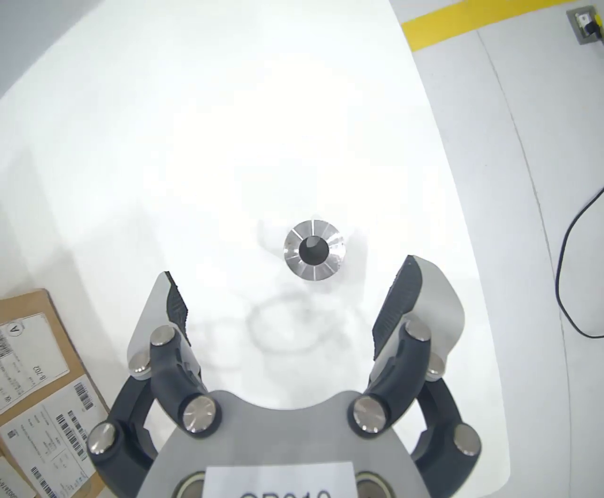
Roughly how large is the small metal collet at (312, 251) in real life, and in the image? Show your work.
True size: about 3.8 cm
Edges: (292, 271), (336, 228)
Size in the image = sqrt((336 - 292)^2 + (271 - 228)^2) = 62 px
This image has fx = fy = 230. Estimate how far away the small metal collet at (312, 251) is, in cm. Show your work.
Depth = focal length * true size / size in the image = 230 * 3.8 / 62 = 14.1 cm
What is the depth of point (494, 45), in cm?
65.6
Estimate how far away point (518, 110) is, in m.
0.671
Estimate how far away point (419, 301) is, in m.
0.076
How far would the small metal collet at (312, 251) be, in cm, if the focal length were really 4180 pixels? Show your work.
Depth = focal length * true size / size in the image = 4180 * 3.8 / 62 = 256.2 cm
